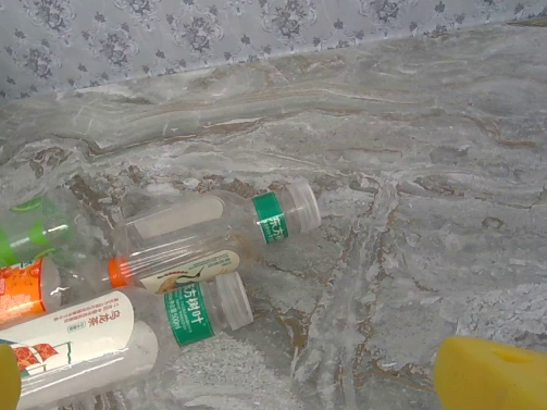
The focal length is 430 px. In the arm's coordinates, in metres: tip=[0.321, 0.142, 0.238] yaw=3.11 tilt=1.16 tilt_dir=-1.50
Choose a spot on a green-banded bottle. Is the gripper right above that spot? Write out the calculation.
Green-banded bottle: pixel (210, 227)
Spot straight below the gripper: below the picture
Error right in the picture: about -0.052 m
Error up in the picture: about 0.171 m
Picture right, in the arm's axes = (cos(yaw), sin(yaw)) = (cos(3.11), sin(3.11)) = (-1.000, 0.032)
Picture up, in the arm's axes = (-sin(yaw), cos(yaw)) = (-0.032, -1.000)
Move = error right * picture right + error up * picture up = -0.052 * (-1.000, 0.032) + 0.171 * (-0.032, -1.000) = (0.047, -0.173) m
Goal = tip + move = (0.321, 0.142) + (0.047, -0.173) = (0.368, -0.031) m
Length of the move = sqrt(0.047^2 + (-0.173)^2) = 0.179 m
Lined up (within 0.02 m)? 0.179 >= 0.02, so no
